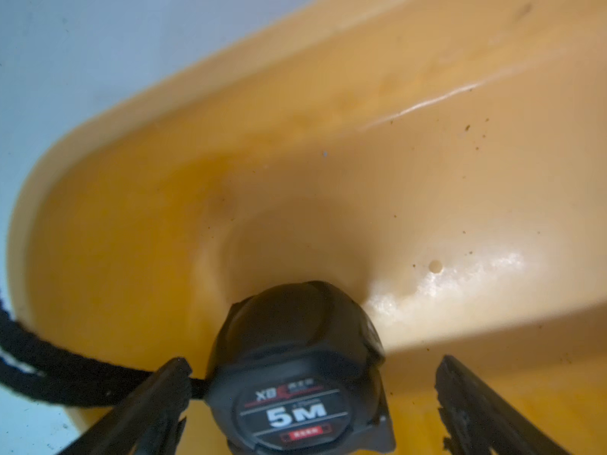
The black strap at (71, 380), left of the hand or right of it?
The answer is left.

